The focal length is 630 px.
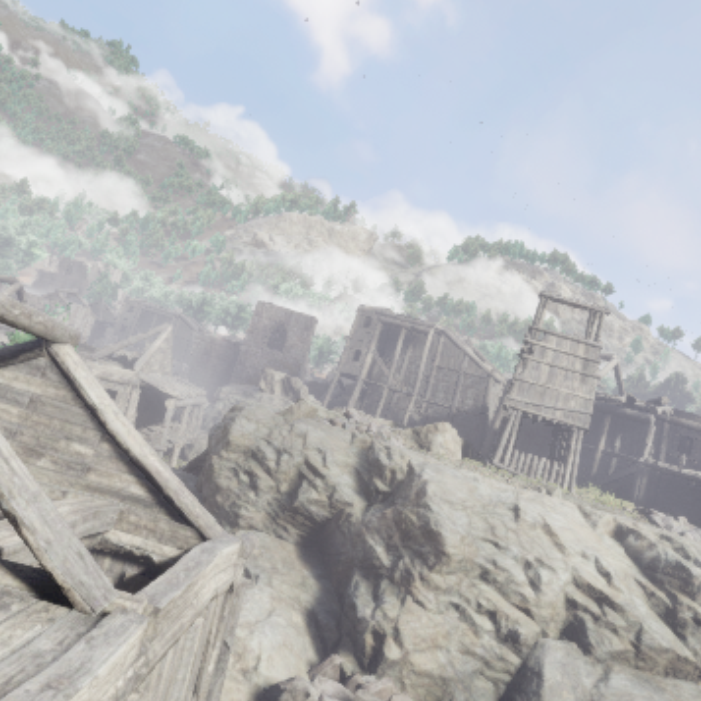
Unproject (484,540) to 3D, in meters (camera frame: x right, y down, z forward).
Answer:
(4.16, 5.77, 19.21)

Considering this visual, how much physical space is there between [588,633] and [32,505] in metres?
16.2

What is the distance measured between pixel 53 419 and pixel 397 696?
1051cm

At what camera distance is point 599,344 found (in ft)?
89.9

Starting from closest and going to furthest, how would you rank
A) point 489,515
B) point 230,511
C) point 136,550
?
point 136,550 → point 489,515 → point 230,511

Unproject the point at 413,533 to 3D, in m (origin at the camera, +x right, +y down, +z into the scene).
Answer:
(1.98, 5.39, 18.96)

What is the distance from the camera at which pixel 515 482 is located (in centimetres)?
2420

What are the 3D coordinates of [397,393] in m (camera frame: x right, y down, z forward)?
(3.87, 3.29, 48.16)

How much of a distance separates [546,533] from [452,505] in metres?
3.28

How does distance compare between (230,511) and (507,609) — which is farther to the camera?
(230,511)

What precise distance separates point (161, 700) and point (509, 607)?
11.8 meters

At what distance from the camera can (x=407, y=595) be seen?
18.0m

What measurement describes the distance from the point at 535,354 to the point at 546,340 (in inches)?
33.1

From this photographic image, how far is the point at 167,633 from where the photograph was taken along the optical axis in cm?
853

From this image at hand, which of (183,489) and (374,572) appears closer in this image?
(183,489)

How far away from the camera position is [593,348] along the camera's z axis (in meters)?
27.5

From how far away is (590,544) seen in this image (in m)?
19.9

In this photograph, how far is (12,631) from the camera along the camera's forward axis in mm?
6797

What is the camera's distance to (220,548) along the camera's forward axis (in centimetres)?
1099

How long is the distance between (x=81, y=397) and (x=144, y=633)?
6.18m

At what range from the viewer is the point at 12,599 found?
7.50 meters

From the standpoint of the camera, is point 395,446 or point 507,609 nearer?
point 507,609

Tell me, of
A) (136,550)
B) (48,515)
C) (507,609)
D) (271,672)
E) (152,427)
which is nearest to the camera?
(48,515)
